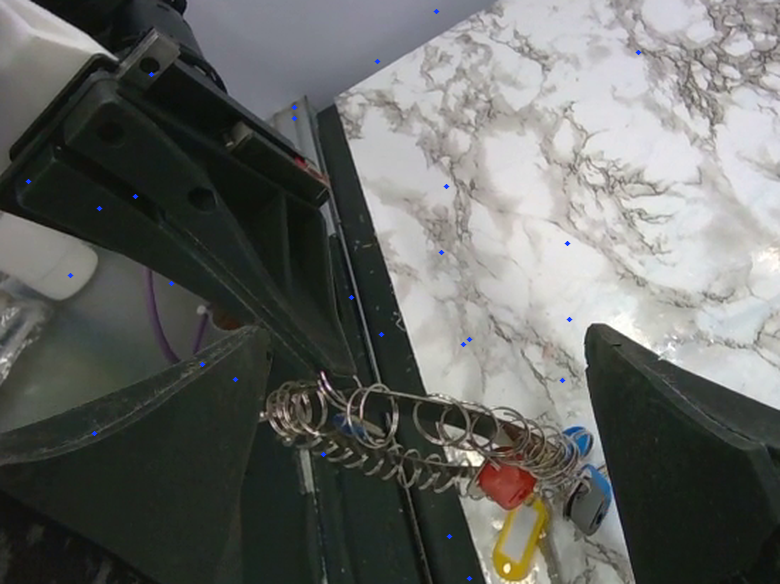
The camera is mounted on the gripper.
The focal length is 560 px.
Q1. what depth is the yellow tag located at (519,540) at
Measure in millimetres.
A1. It's roughly 319 millimeters from the lens.

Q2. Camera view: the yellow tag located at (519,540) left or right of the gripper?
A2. Right!

